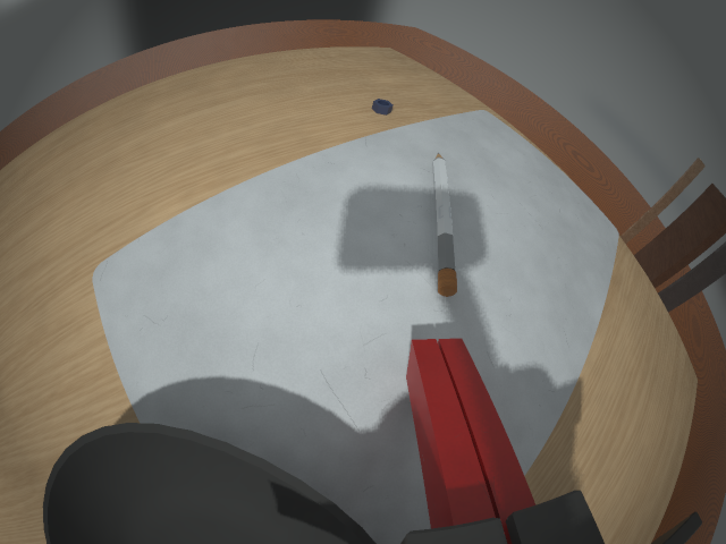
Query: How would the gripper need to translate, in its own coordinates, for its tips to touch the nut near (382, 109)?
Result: The fingertips need to go 11 mm left, 125 mm up and 169 mm forward.
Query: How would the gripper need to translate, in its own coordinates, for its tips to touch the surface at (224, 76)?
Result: The fingertips need to go 182 mm left, 187 mm up and 208 mm forward.
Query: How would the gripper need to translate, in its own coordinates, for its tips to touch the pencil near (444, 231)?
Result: The fingertips need to go 16 mm right, 39 mm up and 58 mm forward.
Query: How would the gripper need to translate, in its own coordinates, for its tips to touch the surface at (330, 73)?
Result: The fingertips need to go 65 mm left, 184 mm up and 240 mm forward.
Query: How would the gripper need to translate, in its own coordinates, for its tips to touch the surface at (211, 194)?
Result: The fingertips need to go 119 mm left, 63 mm up and 63 mm forward.
